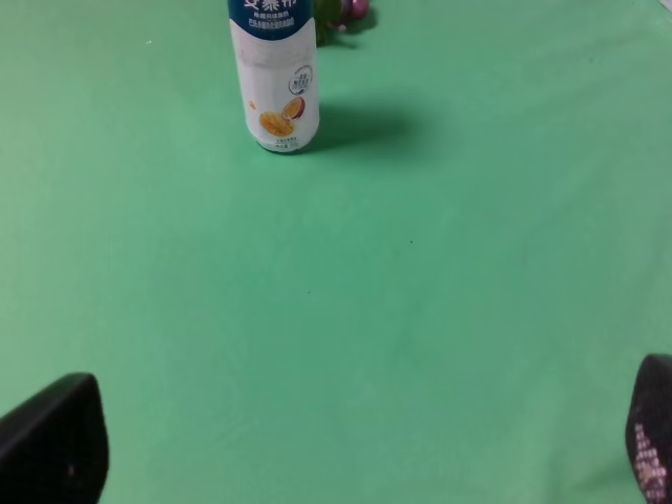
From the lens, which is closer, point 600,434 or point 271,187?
point 600,434

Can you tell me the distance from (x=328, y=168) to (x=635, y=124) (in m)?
0.22

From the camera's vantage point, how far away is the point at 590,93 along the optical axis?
468 millimetres

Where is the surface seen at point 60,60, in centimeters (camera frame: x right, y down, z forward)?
(-20.5, -14.1, 48.2)

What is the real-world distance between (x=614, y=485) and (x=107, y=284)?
30.3 cm

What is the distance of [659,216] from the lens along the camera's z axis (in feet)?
1.36

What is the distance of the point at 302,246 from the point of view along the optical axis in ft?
1.31

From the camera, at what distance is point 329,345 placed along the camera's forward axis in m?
0.37

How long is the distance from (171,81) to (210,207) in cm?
11.8

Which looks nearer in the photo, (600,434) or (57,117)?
(600,434)

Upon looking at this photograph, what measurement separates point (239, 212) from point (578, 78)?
26.9 centimetres

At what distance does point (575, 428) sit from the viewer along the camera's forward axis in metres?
0.34

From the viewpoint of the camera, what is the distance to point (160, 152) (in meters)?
0.44

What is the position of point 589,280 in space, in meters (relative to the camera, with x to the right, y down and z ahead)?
(0.155, 0.020, 0.390)

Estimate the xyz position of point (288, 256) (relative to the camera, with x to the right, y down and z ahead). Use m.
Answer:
(-0.029, 0.005, 0.397)

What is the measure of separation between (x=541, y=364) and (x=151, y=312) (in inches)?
8.91

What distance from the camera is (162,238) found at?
1.323ft

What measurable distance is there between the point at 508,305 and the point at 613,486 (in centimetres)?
10.9

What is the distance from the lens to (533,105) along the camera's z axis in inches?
18.19

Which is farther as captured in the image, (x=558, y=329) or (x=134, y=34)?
(x=134, y=34)

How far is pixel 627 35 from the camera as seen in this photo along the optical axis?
19.63 inches
